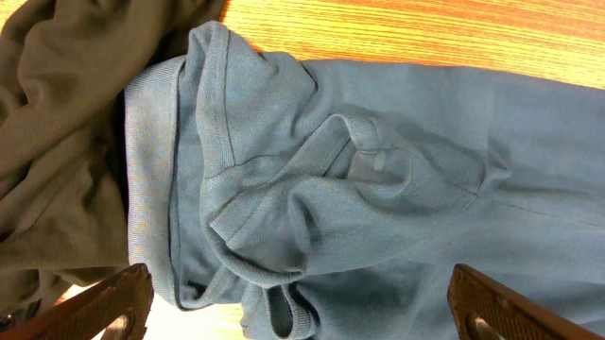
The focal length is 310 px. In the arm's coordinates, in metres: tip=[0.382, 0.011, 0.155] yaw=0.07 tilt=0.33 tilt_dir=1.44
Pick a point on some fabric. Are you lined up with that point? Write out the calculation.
Fabric: pixel (335, 176)
Spot straight below the gripper: (289, 191)
Gap right in the picture: about 0.036 m
Gap up in the picture: about 0.010 m
Picture right, in the arm's axes = (cos(yaw), sin(yaw)) = (cos(0.07), sin(0.07)) = (0.998, 0.070)
Picture up, in the arm's axes = (-sin(yaw), cos(yaw)) = (-0.070, 0.998)
Move = gap right * picture right + gap up * picture up = 0.036 * (0.998, 0.070) + 0.010 * (-0.070, 0.998) = (0.035, 0.013) m
Goal = tip + move = (0.382, 0.011) + (0.035, 0.013) = (0.417, 0.024) m
Distance to move = sqrt(0.035^2 + 0.013^2) = 0.037 m
Lined up (within 0.02 m)? 0.037 >= 0.02, so no
